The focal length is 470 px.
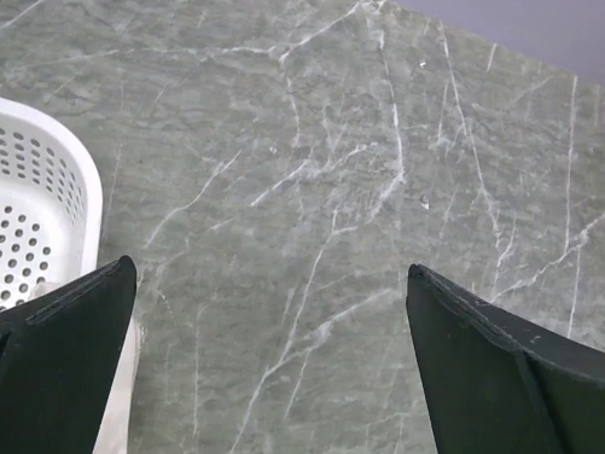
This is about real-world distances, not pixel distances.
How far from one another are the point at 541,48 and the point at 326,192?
439 millimetres

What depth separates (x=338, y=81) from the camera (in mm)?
532

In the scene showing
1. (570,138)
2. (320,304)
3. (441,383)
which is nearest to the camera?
(441,383)

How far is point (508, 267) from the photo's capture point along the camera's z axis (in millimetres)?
529

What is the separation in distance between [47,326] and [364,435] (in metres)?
0.36

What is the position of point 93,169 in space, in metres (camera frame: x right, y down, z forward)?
(-0.138, -0.038, 0.306)

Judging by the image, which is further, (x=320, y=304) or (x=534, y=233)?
(x=534, y=233)

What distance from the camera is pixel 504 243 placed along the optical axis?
21.22 inches

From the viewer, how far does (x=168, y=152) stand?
16.71 inches

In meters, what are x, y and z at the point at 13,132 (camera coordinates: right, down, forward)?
(-0.195, -0.064, 0.310)

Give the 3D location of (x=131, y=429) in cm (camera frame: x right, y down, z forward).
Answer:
(-12.5, 14.7, 34.0)

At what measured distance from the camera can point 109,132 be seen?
410 millimetres

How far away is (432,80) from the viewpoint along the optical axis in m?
0.59

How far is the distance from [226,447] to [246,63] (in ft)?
1.20

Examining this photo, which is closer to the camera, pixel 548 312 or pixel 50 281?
pixel 50 281

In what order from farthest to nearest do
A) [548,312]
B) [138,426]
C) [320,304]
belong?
[548,312], [320,304], [138,426]

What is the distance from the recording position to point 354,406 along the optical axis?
16.08 inches

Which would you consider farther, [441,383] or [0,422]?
[441,383]

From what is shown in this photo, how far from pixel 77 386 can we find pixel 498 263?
19.47 inches

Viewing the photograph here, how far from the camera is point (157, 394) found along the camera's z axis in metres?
0.35

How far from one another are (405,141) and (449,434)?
45.7 cm

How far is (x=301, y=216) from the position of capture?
0.45m

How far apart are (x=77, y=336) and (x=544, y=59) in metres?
0.77
